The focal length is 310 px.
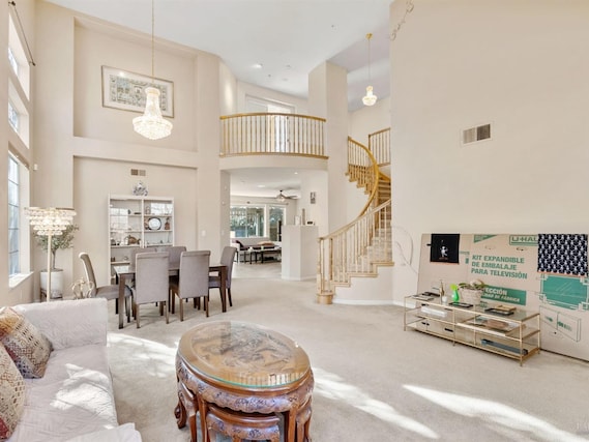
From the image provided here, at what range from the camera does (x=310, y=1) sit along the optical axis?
5447mm

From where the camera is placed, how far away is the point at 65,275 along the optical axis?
534 centimetres

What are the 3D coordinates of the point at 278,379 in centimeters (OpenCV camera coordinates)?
(-9, 84, 163)

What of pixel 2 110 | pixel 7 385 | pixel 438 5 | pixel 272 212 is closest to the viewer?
pixel 7 385

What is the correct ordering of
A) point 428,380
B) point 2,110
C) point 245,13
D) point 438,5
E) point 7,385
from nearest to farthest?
1. point 7,385
2. point 428,380
3. point 2,110
4. point 438,5
5. point 245,13

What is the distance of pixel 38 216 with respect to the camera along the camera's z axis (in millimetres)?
3240

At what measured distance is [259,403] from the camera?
155 cm

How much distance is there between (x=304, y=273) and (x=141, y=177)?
422cm

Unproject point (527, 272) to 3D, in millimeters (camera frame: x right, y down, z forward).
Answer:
(2537, 566, 3478)

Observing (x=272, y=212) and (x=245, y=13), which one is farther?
(x=272, y=212)

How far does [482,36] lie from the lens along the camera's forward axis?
403 cm

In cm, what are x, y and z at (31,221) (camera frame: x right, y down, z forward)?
(-293, 0, 329)

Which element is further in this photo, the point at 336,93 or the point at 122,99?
the point at 336,93

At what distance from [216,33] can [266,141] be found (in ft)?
7.79

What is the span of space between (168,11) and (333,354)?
6291mm

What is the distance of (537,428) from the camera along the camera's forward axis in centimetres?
206

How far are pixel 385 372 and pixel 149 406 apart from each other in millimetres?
1947

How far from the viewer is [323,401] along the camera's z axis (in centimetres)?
230

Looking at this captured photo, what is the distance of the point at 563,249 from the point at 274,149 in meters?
5.46

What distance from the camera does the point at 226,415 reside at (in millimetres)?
1585

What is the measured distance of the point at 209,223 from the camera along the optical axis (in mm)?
6794

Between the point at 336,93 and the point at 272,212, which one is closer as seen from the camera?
the point at 336,93

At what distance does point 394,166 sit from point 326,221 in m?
2.44
